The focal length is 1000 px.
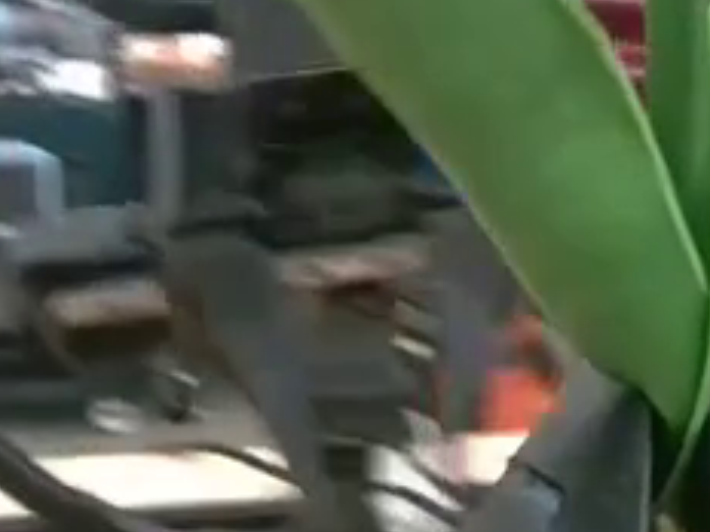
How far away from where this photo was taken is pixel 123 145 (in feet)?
8.668

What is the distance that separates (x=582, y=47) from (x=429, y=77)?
0.044ft

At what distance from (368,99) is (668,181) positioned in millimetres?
212

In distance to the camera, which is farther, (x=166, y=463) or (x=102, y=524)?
(x=166, y=463)

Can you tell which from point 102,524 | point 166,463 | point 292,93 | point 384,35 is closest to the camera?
point 384,35

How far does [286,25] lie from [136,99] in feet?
8.117

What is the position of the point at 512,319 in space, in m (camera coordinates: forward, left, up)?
(0.294, -0.047, -0.016)

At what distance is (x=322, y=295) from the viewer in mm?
305

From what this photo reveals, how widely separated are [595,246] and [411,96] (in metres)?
0.021

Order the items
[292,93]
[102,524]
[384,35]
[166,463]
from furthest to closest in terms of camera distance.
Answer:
1. [166,463]
2. [102,524]
3. [292,93]
4. [384,35]

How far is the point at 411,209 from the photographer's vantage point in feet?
0.980

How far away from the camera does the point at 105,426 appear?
8.878 ft

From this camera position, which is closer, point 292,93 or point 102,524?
point 292,93

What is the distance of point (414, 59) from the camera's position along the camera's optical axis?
8.4 cm

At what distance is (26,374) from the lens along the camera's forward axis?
2783 mm

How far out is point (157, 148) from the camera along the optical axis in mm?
2702

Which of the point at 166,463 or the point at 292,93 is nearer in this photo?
the point at 292,93

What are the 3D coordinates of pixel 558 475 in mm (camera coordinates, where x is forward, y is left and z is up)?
(72, -15, -15)

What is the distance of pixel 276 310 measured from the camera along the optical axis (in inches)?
11.36

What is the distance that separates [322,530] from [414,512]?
0.063 m

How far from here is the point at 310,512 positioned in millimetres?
715

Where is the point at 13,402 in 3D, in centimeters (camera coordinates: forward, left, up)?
(277.3, 84.0, -34.0)

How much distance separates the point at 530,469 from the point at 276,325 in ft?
0.703
